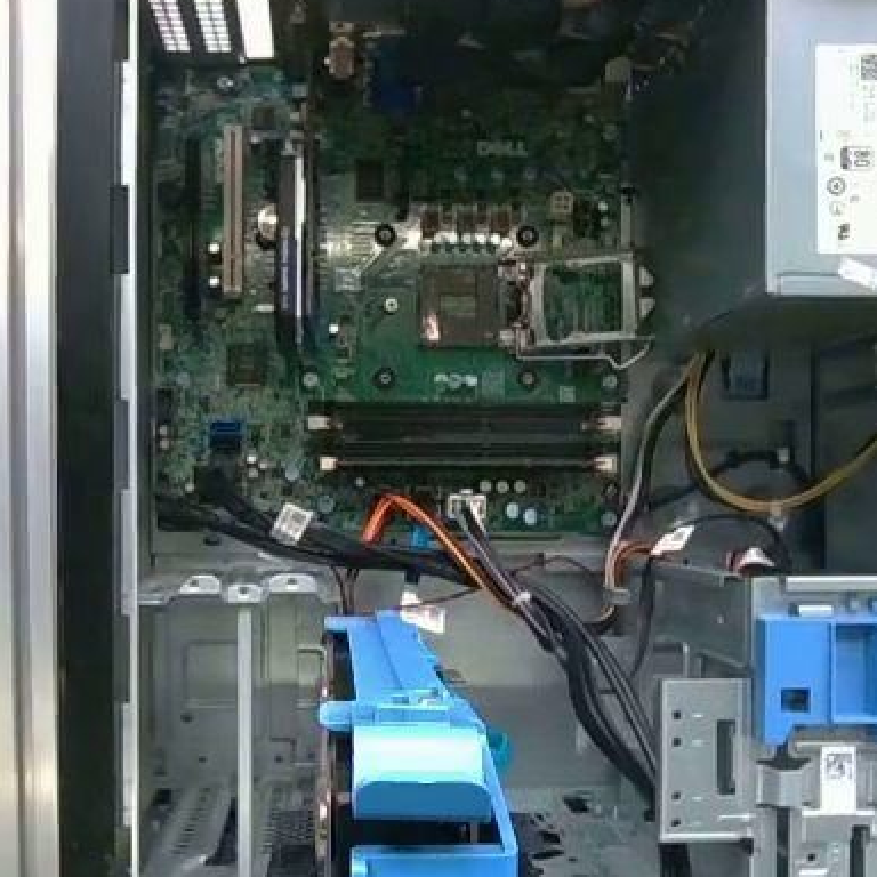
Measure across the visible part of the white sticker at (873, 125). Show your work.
True size ≈ 7.7 cm
Endpoints: (873, 46), (873, 252)
Size in pixels = 252 - 46 = 206 px
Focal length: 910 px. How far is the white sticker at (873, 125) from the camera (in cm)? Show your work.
Depth = focal length · true size / size in pixels = 910 · 7.7 / 206 = 34.0 cm
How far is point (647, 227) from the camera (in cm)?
45.6
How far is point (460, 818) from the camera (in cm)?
11.6
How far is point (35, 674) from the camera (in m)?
0.492
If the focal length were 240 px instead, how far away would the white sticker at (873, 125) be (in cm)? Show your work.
Depth = focal length · true size / size in pixels = 240 · 7.7 / 206 = 9.0 cm
